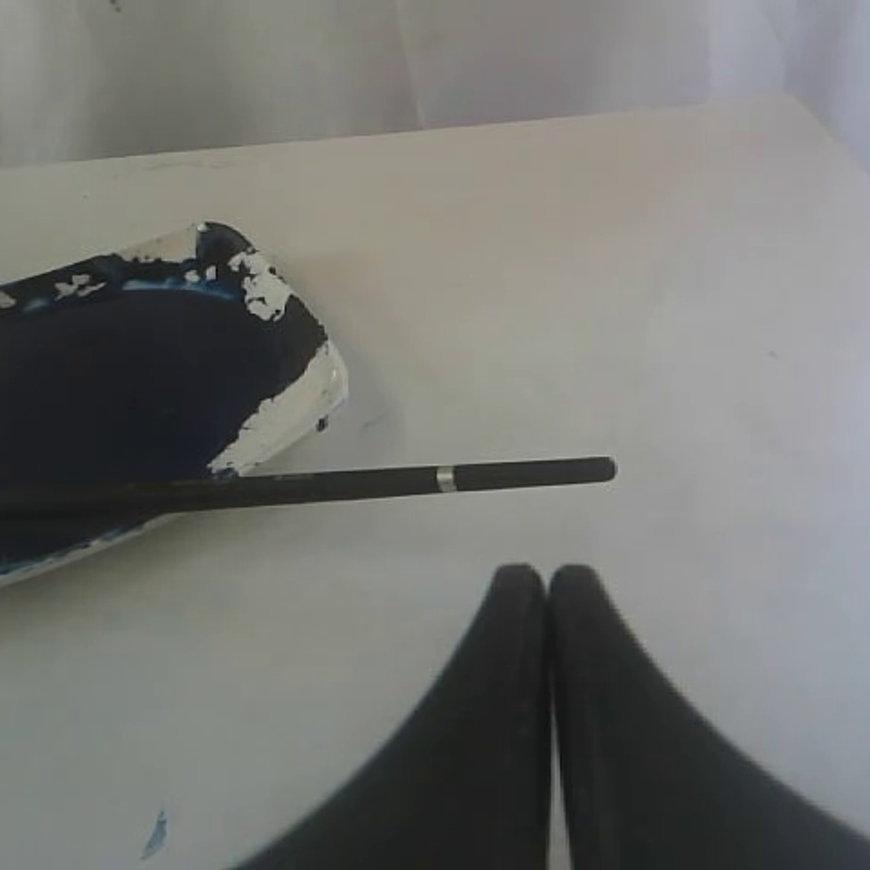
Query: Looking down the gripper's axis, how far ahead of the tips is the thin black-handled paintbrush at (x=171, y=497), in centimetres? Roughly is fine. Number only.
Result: 20
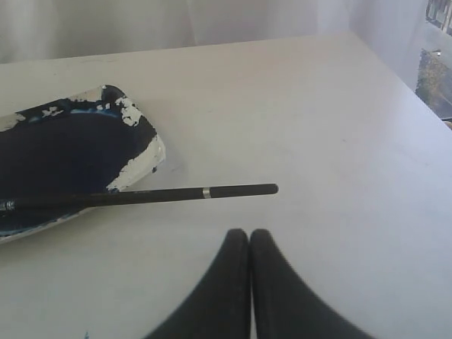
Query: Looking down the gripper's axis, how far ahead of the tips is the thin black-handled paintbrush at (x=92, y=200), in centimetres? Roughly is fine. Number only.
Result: 20
